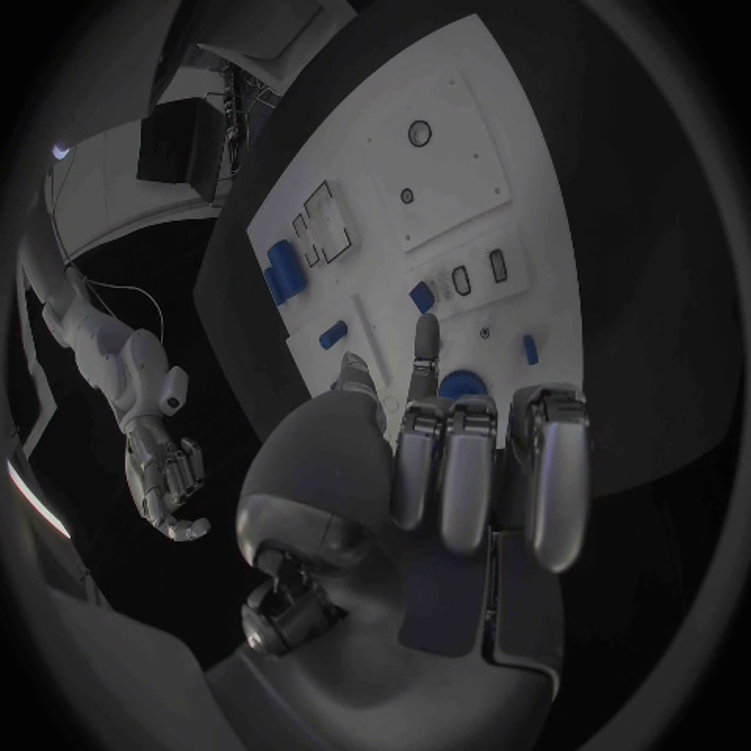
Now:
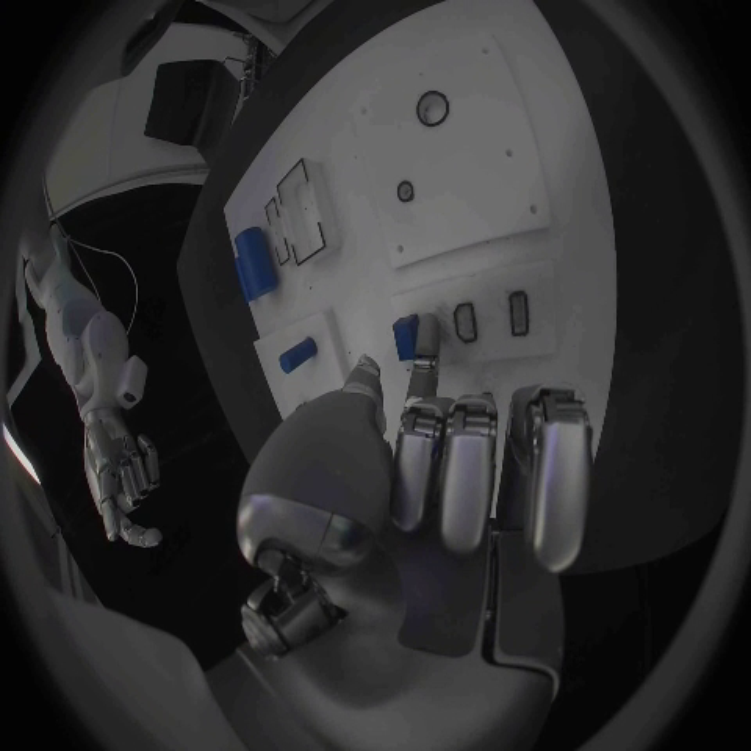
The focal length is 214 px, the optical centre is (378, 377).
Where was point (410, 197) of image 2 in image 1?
[411, 200]
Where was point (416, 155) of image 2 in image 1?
[412, 169]
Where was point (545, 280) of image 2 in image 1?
[512, 238]
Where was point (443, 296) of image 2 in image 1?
[442, 265]
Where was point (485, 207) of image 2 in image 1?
[464, 197]
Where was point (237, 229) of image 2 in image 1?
[267, 244]
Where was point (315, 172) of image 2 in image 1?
[335, 190]
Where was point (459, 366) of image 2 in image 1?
[461, 315]
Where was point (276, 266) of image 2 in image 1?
[305, 269]
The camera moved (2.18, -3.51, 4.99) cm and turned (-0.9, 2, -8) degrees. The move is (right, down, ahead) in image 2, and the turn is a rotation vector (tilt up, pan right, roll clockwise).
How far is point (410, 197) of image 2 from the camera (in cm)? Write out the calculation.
In image 1: (411, 200)
Lens distortion: too large to triangulate
Depth by eye: about 12.3 cm
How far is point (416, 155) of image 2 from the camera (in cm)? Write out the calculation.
In image 1: (412, 169)
Lens distortion: too large to triangulate
Depth by eye: about 11.0 cm
